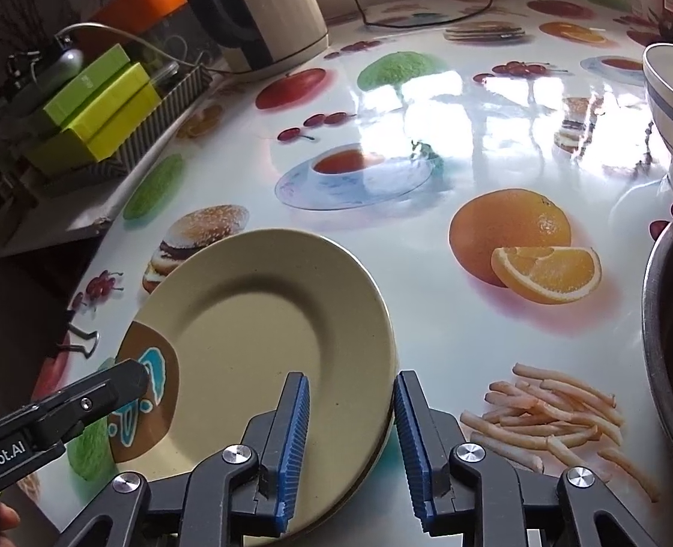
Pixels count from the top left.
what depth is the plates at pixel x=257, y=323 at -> 0.163 metres from the camera.
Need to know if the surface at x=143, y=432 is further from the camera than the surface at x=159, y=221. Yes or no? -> no
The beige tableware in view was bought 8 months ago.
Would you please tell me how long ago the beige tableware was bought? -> 8 months ago.
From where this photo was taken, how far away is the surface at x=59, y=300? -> That's 0.870 metres.
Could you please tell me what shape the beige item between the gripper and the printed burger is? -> It is round.
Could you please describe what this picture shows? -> A robot gripper is reaching toward the edge of a beige plate on a shiny white tablecloth printed with pictures of food.
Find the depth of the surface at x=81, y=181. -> I'd say 0.457 metres.
